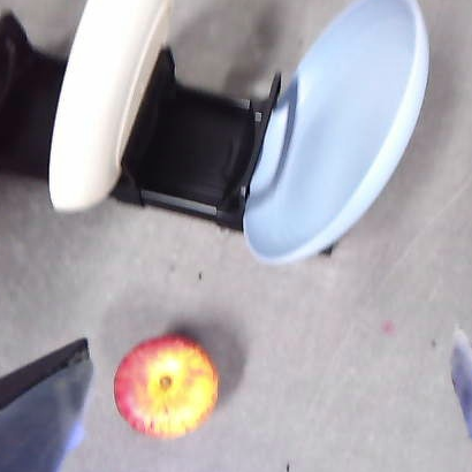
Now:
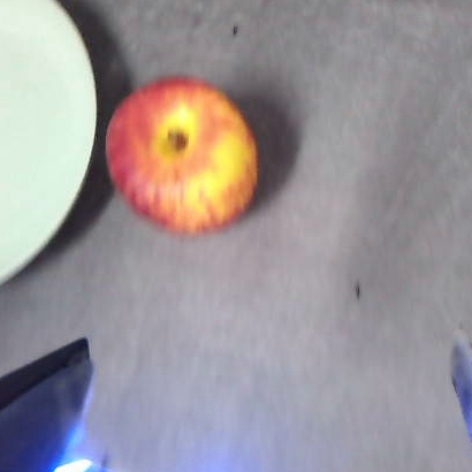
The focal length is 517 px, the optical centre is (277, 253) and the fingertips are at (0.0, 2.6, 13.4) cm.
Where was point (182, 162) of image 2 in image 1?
[169, 400]
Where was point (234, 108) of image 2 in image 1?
[204, 359]
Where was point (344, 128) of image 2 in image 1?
[277, 349]
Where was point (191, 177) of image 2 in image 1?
[176, 411]
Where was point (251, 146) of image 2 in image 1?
[215, 381]
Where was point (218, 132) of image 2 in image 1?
[194, 379]
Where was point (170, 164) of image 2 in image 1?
[161, 401]
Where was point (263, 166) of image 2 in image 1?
[220, 376]
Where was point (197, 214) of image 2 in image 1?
[178, 434]
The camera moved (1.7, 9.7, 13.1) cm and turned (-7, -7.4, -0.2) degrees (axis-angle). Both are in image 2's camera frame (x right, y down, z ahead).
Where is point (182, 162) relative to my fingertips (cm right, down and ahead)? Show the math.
Match in image 1: (169, 400)
Lens distortion: small
With the camera's turn undone = (169, 400) rotated by (7, 7.4, 0.2) degrees = (239, 331)
Parallax in y = 331 - 162 = 169 px
Pixels from centre = 331 - 253 = 78 px
Depth = (focal length * move down - pixels from centre * move ahead) / parallax = (517 * 9.7 - 78 * 13.1) / 169 = (5014.9 - 1021.8) / 169 = 3993.1 / 169 = 23.6 cm
Right of the camera = (x - centre x) * depth / focal length = (182 - 277) * 23.6 / 517 = -4.3 cm
Down from the camera = (y - centre y) * depth / focal length = (162 - 253) * 23.6 / 517 = -4.2 cm
From the fingertips = (right, down, depth) - fingertips = (-4.3, -4.2, 23.6) - (0.0, 2.6, 13.4) = (-4.3, -6.8, 10.2) cm
Between the fingers? no
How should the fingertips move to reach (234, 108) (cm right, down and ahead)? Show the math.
Match in image 1: (204, 359)
Lens distortion: small
With the camera's turn undone = (204, 359) rotated by (7, 7.4, 0.2) degrees = (272, 294)
Parallax in y = 294 - 108 = 186 px
Pixels from centre = 294 - 253 = 41 px
Depth = (focal length * move down - pixels from centre * move ahead) / parallax = (517 * 9.7 - 41 * 13.1) / 186 = (5014.9 - 537.1) / 186 = 4477.8 / 186 = 24.1 cm
Right of the camera = (x - centre x) * depth / focal length = (234 - 277) * 24.1 / 517 = -2.0 cm
Down from the camera = (y - centre y) * depth / focal length = (108 - 253) * 24.1 / 517 = -6.8 cm
From the fingertips = (right, down, depth) - fingertips = (-2.0, -6.8, 24.1) - (0.0, 2.6, 13.4) = (-2.0, -9.4, 10.7) cm
Between the fingers? no
